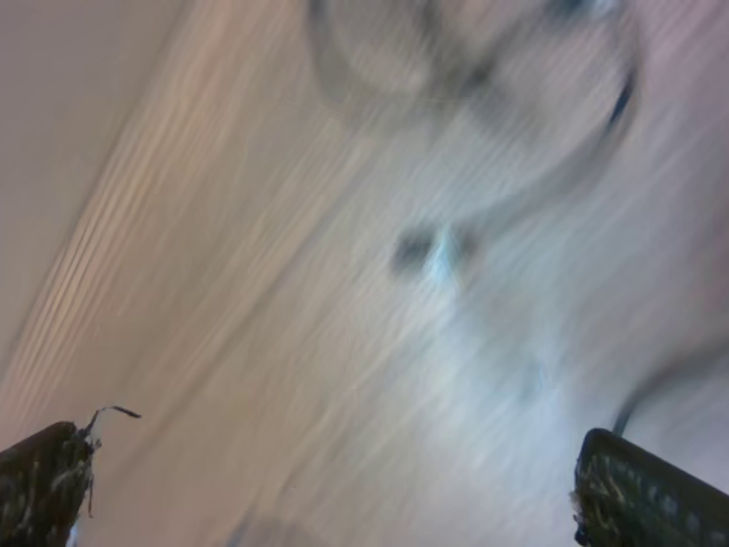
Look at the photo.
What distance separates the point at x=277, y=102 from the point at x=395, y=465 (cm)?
Somewhere around 21.2 cm.
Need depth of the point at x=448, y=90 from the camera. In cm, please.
That's 24.1 cm.
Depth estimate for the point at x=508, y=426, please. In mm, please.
235 mm, roughly.
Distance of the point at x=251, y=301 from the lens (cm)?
The camera is 29.7 cm from the point at x=251, y=301.
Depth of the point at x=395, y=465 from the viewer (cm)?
It's about 26.1 cm away.
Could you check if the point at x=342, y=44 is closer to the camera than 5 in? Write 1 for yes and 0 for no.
0
